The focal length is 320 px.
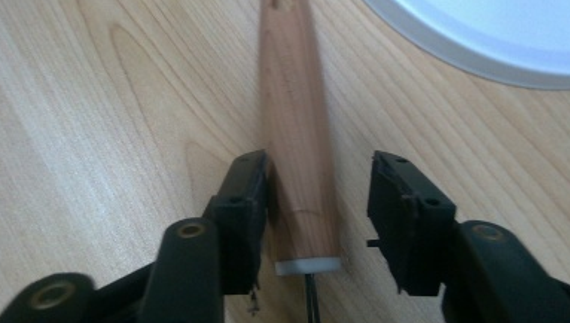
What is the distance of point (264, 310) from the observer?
11.2 centimetres

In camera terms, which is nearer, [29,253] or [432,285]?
[432,285]

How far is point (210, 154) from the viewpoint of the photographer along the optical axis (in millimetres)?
123

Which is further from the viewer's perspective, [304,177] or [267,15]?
[267,15]

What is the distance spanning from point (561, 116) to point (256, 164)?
0.471 feet

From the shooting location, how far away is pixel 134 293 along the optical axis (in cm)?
6.2

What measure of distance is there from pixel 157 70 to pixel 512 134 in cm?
15.2

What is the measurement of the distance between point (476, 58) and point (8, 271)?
0.633ft

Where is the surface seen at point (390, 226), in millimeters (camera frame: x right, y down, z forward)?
(27, 17, 84)

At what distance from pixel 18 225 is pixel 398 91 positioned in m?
0.151

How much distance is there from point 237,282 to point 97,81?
0.099 meters

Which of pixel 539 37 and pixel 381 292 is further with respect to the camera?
pixel 539 37

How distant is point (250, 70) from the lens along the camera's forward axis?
0.133 m

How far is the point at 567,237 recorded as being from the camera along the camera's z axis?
0.426ft

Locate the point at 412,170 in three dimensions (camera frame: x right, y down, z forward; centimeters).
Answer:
(3.4, 0.2, 8.5)

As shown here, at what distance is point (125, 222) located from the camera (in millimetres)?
114

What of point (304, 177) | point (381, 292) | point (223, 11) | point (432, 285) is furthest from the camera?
point (223, 11)

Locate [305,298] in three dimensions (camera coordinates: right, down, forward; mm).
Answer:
(7, 49, 114)

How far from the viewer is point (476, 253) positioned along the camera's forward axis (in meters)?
0.061

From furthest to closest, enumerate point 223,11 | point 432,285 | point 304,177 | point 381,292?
1. point 223,11
2. point 381,292
3. point 304,177
4. point 432,285

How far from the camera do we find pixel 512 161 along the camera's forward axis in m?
0.135

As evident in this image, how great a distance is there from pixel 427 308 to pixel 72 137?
0.478 feet

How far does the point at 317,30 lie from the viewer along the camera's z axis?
141mm
